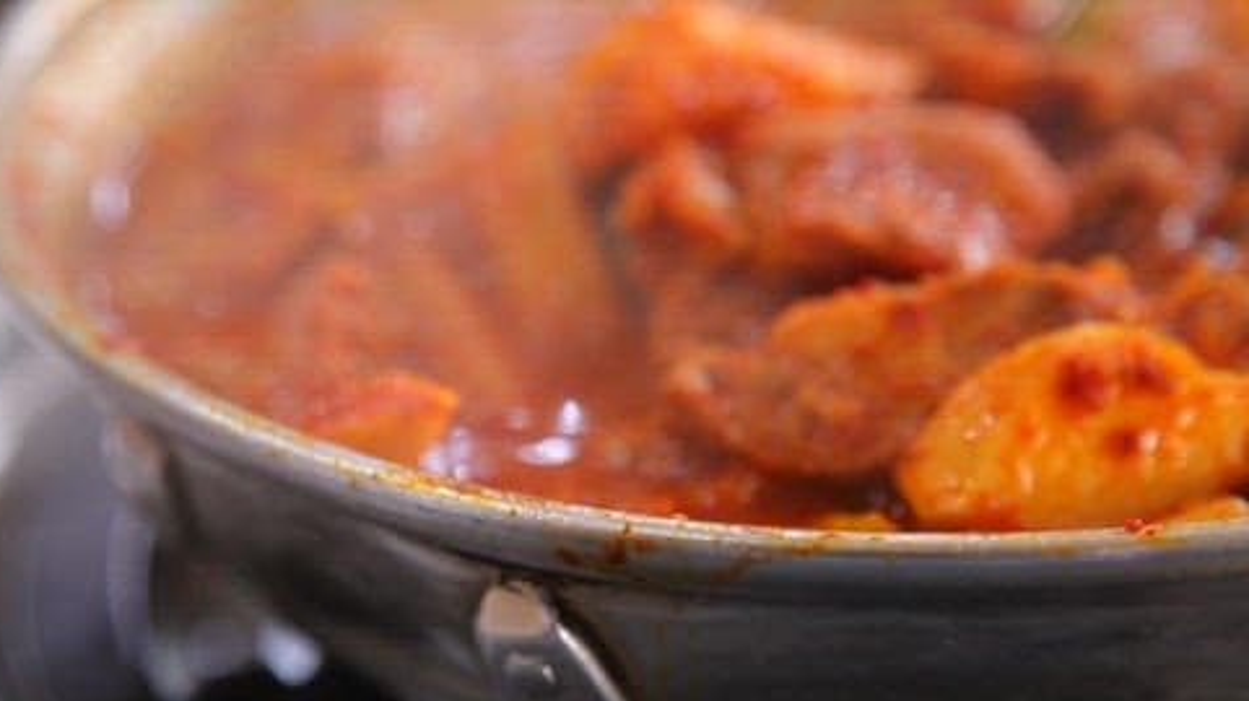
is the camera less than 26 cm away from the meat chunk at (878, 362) No.
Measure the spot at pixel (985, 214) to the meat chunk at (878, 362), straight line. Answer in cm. Around 4.0 cm.
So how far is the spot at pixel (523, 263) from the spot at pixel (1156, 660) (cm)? Around 12.3 cm.
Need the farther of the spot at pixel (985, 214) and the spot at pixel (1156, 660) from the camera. The spot at pixel (985, 214).
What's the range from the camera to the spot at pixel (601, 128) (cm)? Around 52.5 cm.
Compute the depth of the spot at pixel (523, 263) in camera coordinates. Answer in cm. Around 51.1 cm.
